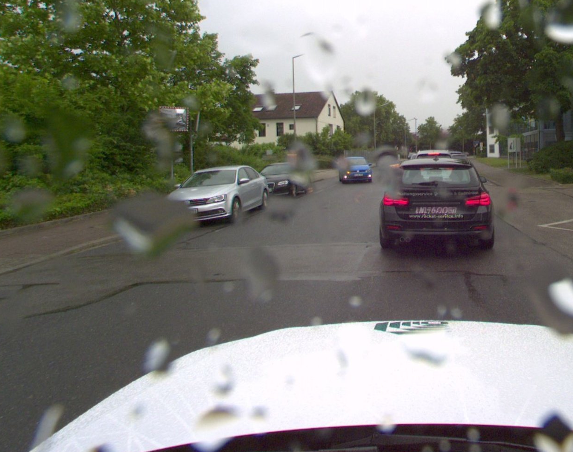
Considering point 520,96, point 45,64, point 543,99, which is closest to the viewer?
point 45,64

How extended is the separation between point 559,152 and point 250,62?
19.2 metres

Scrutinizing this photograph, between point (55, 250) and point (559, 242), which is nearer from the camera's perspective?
point (559, 242)

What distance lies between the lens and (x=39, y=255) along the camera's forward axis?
973cm

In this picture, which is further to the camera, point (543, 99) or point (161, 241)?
point (543, 99)

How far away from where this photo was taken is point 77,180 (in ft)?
49.9

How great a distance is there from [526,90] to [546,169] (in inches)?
188

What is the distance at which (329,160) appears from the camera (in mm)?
45993

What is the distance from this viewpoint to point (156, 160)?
62.3 ft

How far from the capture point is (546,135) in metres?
35.8

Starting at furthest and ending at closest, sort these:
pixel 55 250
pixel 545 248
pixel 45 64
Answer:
pixel 45 64
pixel 55 250
pixel 545 248

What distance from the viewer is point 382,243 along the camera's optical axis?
21.5ft

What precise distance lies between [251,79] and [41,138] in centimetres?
1558

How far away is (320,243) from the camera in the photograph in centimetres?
794

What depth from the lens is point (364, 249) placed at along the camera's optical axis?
6377mm

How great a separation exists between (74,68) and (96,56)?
2.20 m

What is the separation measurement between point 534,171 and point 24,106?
25.1 m

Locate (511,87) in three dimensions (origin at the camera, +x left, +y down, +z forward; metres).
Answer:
(-13.80, -8.34, 24.76)

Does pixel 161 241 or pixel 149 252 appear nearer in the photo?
pixel 149 252

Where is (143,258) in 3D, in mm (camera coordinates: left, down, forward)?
(2183, 445, 8449)

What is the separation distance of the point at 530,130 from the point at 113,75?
37443 mm

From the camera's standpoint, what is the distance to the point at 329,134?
176 ft

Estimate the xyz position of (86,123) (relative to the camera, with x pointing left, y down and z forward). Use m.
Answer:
(6.43, -3.54, 17.10)
